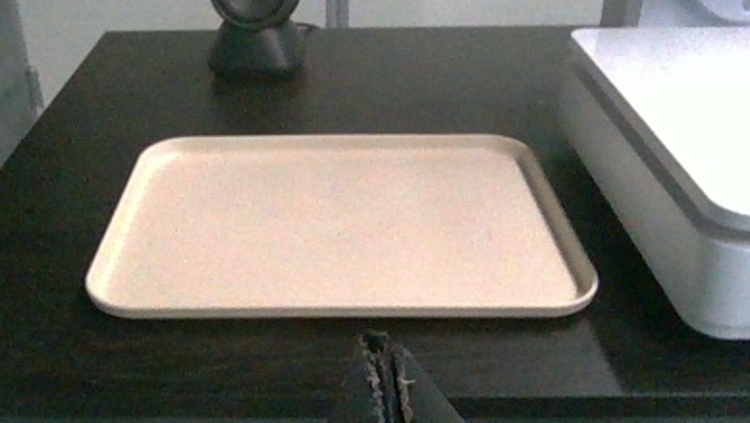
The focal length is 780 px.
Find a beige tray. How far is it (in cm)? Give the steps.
Location: (263, 223)
Opposite edges: (108, 227), (567, 225)
Size in the image = sqrt((567 - 108)^2 + (227 - 225)^2) = 459 px
True size: about 30.1 cm
Depth = focal length * true size / size in the image = 780 * 30.1 / 459 = 51.2 cm
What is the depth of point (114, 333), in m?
0.436
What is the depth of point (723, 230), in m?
0.379
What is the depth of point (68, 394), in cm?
39.8
